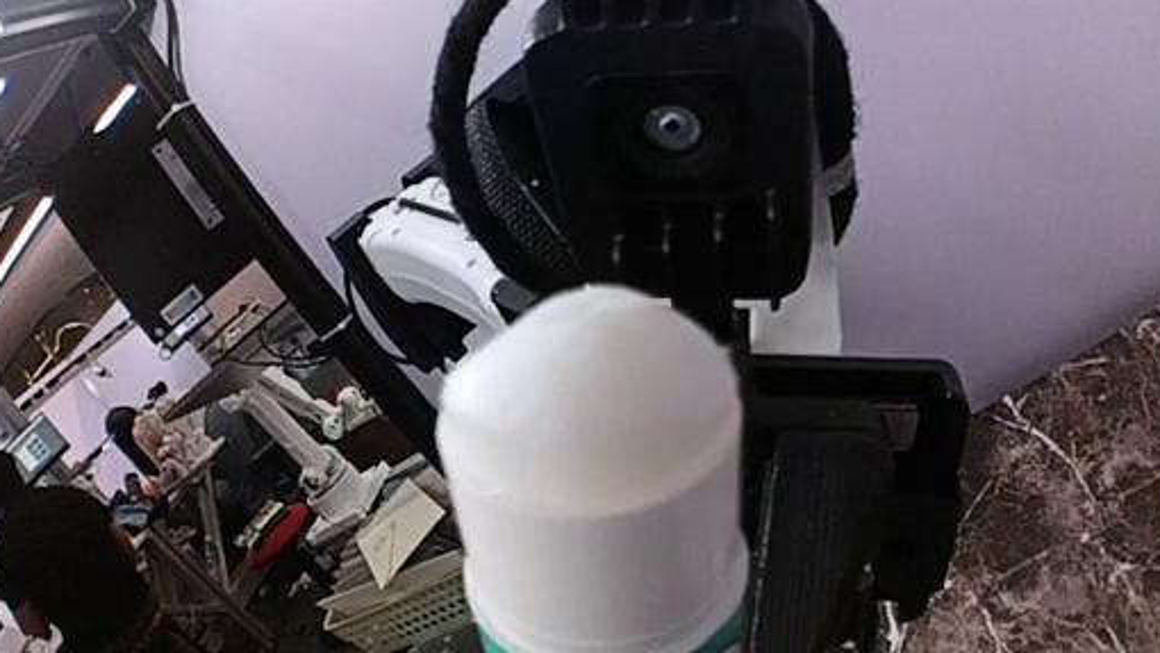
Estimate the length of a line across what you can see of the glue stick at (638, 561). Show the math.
Real size ≈ 2.2 cm
Endpoints: (466, 569), (746, 556)
Size in the image = √((746 − 466)² + (569 − 556)²) = 280 px
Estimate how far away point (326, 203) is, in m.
0.646
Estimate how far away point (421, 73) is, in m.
0.594
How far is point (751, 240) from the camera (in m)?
0.111
